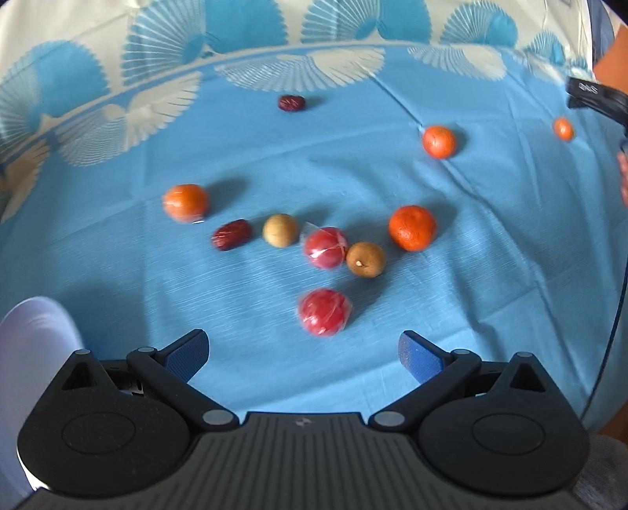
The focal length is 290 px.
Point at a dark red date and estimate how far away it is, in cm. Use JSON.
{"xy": [236, 232], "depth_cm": 22.1}
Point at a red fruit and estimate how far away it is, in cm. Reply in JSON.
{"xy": [325, 308], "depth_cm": 17.6}
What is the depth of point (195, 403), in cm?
6.5
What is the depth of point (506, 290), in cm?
19.2
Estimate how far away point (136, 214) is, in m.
0.255
